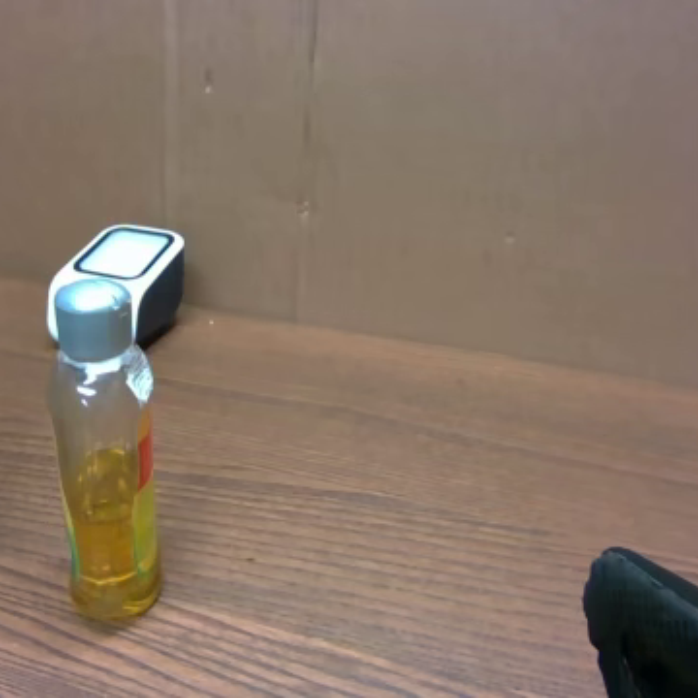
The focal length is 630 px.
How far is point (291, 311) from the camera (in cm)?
65.8
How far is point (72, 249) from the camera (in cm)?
70.6
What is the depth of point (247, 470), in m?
0.424
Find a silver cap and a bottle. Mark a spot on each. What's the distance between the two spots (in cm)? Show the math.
Silver cap: pixel (92, 301), depth ~ 25.4 cm
Bottle: pixel (101, 377), depth ~ 26.3 cm
Gap across the image ~ 3.1 cm
Depth gap = 26.3 - 25.4 = 0.9 cm
Distance = sqrt(gap across the image**2 + depth gap**2) = sqrt(3.1**2 + 0.9**2) = 3.2 cm
